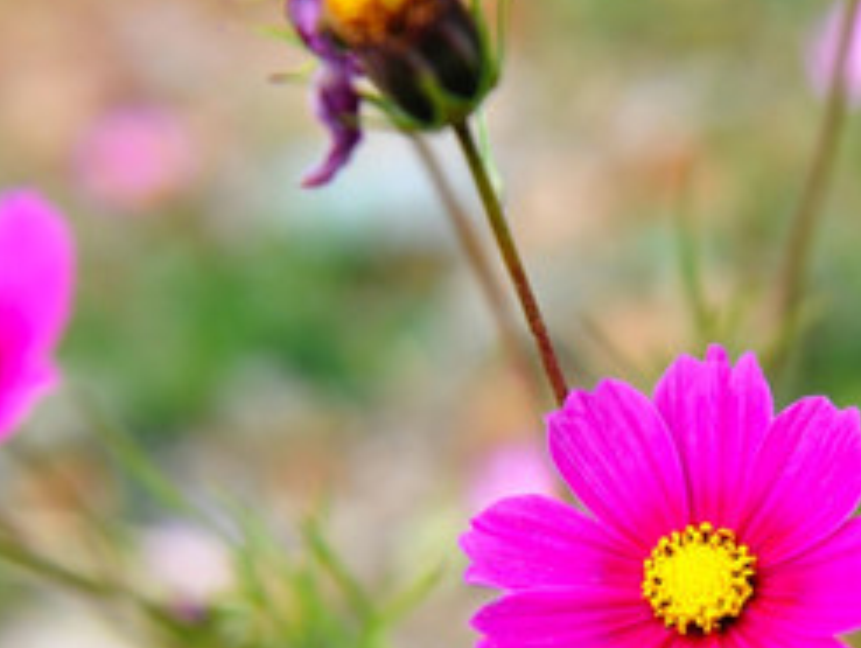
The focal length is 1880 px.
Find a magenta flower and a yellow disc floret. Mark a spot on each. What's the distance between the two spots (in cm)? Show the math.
Magenta flower: pixel (691, 565), depth ≈ 24.9 cm
Yellow disc floret: pixel (698, 579), depth ≈ 24.8 cm
Gap across the image ≈ 0.2 cm
Depth gap = 24.9 − 24.8 = 0.1 cm
Distance = √(gap across the image² + depth gap²) = √(0.2² + 0.1²) = 0.2 cm
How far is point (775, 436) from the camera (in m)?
0.244
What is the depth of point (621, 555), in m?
0.254
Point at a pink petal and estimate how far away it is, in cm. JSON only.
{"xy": [561, 642], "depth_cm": 24.6}
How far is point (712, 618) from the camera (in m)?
0.250
